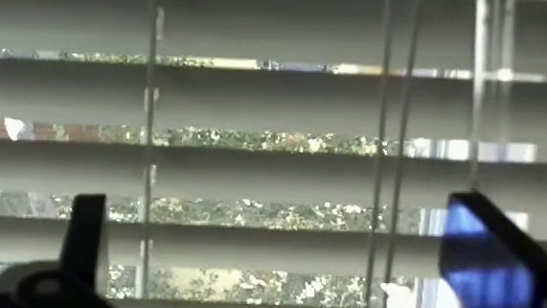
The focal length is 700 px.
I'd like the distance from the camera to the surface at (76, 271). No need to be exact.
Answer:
5 inches
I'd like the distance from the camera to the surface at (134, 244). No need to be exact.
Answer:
7 inches
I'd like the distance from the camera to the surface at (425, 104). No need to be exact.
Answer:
8 inches
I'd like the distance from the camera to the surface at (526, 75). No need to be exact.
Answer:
8 inches
